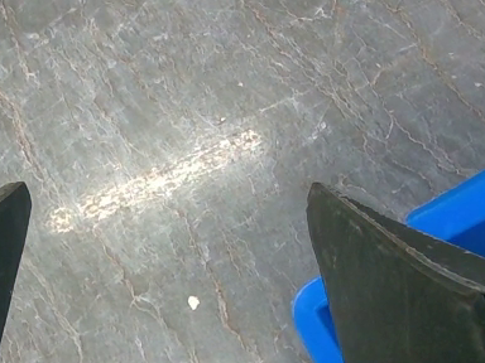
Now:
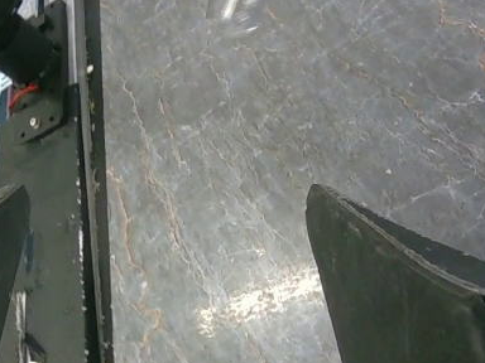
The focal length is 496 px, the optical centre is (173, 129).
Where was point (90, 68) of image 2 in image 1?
out of view
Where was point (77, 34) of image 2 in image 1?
out of view
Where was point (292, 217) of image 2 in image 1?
[148, 130]
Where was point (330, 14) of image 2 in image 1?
out of view
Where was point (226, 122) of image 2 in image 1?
[78, 31]
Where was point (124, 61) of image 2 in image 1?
out of view
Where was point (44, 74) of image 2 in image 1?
out of view
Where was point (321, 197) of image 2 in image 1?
on the gripper
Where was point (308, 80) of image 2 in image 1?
out of view
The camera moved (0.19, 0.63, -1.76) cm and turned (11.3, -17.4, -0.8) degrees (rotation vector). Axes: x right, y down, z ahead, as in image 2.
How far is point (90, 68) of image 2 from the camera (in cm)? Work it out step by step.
Same point in image 1: out of view, so can't triangulate
Depth by eye ≈ 53.5 cm
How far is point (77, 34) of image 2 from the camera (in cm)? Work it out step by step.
Same point in image 1: out of view, so can't triangulate
Depth by eye ≈ 57.1 cm
